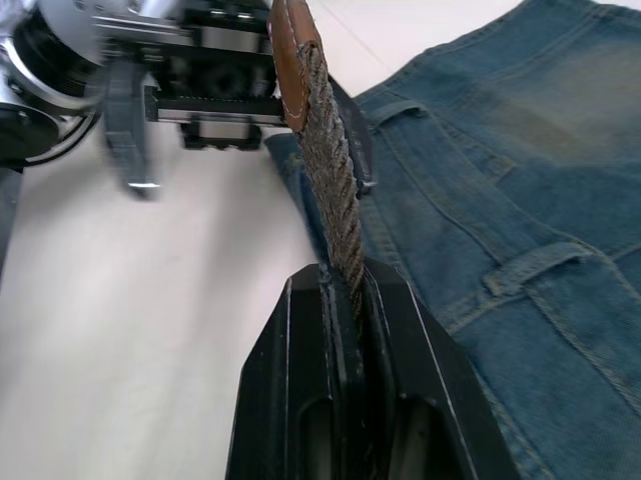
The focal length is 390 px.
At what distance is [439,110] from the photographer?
0.997 ft

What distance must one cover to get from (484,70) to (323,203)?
0.31m

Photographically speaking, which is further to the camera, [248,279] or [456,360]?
[248,279]

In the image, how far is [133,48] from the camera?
152 millimetres

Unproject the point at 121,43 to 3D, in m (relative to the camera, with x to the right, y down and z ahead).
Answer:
(-0.076, -0.074, 0.149)

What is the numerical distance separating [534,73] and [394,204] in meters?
0.18

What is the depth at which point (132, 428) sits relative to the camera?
0.720 feet

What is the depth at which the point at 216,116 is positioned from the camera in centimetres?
17.6

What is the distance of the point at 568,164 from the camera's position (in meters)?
0.25

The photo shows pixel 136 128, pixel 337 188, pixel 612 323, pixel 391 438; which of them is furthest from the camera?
pixel 612 323

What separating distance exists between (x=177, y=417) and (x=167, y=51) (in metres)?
0.19

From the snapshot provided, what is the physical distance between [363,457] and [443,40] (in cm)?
40.4

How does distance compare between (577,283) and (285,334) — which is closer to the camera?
(285,334)

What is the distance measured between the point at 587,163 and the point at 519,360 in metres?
0.15

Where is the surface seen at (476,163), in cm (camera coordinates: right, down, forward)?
(10.7, -5.0, 26.6)

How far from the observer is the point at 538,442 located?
16.6 centimetres

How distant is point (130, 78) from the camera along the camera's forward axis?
14.7 cm

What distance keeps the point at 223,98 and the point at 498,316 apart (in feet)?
0.56

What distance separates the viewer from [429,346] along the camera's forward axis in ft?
0.20

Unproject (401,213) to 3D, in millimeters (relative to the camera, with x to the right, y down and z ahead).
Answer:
(52, -15, 253)

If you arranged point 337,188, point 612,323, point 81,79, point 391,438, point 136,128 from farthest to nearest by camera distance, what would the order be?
point 81,79
point 612,323
point 136,128
point 337,188
point 391,438

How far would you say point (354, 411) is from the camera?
0.06 metres
